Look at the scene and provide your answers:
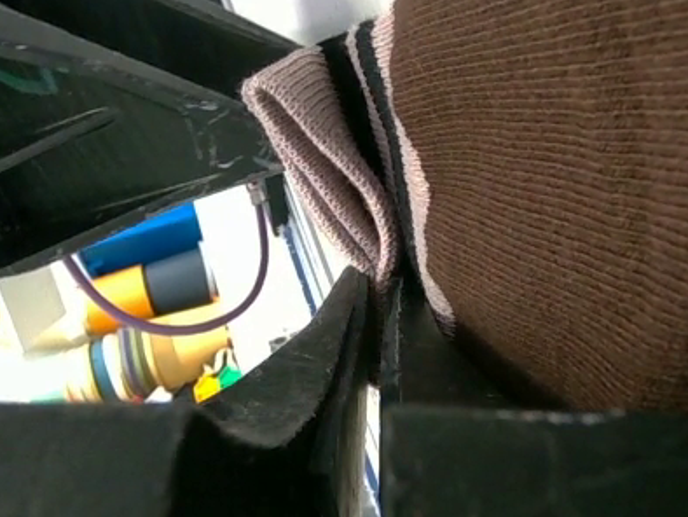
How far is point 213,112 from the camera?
138 millimetres

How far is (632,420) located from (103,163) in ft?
0.467

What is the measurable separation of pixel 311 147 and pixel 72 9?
0.251ft

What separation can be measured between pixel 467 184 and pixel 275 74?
0.053 m

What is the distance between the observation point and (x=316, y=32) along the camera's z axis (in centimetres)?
18.3

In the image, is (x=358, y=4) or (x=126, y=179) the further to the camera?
(x=126, y=179)

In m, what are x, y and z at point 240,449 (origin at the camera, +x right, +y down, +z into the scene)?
(-0.006, 0.012, 0.045)

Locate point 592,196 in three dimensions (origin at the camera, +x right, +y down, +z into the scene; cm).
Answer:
(2.6, -0.6, 7.0)

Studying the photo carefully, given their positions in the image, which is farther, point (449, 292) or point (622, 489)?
point (449, 292)

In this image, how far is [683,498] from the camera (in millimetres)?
31

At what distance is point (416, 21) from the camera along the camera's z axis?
9.2cm

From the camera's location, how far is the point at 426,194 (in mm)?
108

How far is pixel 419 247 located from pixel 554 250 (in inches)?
1.59

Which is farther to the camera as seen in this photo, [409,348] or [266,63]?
[266,63]

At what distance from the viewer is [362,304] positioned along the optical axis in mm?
118

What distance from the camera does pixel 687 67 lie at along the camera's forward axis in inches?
2.01

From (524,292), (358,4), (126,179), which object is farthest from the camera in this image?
(126,179)

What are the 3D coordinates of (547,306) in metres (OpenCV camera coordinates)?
(0.026, 0.006, 0.086)

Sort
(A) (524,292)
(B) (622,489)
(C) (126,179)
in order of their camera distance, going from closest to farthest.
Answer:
(B) (622,489) → (A) (524,292) → (C) (126,179)

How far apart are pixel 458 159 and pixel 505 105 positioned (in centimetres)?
1.7

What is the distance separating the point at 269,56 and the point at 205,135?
29 millimetres

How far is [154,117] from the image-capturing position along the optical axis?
144 mm

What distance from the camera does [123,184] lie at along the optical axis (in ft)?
0.517
